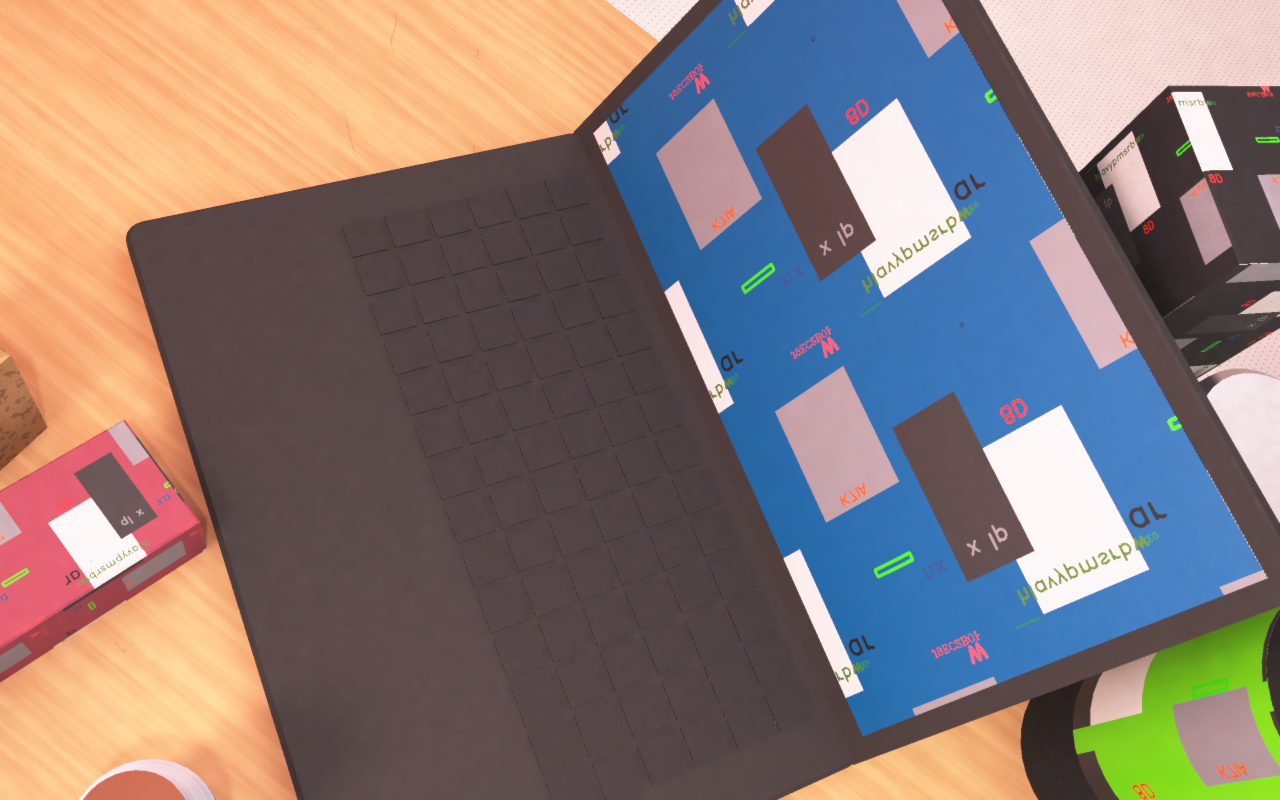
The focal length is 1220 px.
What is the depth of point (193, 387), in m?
0.480
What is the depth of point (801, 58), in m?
0.481
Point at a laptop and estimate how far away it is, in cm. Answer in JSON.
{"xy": [699, 427], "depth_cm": 53.0}
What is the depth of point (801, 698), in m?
0.492
